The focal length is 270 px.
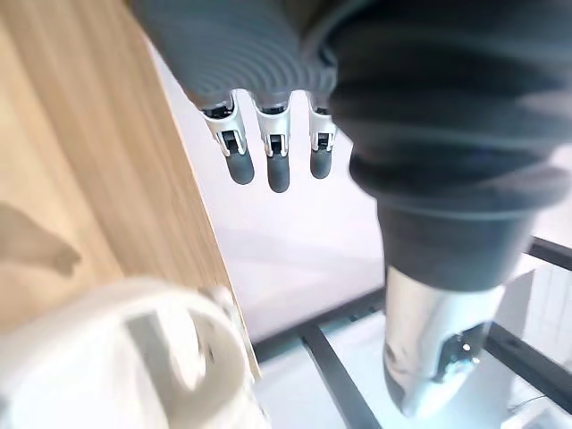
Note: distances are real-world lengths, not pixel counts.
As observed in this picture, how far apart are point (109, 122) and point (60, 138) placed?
0.087 ft

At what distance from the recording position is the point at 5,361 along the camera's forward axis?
6.0 centimetres

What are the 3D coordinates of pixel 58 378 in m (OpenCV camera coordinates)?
(-0.059, 0.039, 0.067)

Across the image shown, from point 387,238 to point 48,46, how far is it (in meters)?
0.19

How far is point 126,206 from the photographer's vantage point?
0.17m

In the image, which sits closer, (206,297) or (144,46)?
(206,297)

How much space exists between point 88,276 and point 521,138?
0.20 m

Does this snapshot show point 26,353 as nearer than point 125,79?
Yes

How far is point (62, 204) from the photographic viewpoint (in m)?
0.15

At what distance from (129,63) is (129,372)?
15.9 cm

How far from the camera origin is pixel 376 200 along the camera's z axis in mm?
66

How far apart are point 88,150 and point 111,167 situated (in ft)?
0.05

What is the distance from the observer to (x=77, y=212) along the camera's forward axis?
0.16 m

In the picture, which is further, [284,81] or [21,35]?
[21,35]

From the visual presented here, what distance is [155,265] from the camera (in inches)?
7.59

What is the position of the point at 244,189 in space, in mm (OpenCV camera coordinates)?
(-47, -31, 254)

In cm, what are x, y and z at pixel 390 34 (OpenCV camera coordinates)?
(1.7, -3.3, 4.7)

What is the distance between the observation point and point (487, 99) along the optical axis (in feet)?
0.15

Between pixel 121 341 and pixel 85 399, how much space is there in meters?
0.02

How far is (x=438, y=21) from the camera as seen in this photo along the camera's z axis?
0.04 m

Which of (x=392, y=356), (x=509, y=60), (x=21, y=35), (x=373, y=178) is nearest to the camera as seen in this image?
(x=509, y=60)

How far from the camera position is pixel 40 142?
14.4 cm

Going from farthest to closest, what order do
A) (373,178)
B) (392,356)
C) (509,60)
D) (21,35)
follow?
(21,35)
(392,356)
(373,178)
(509,60)
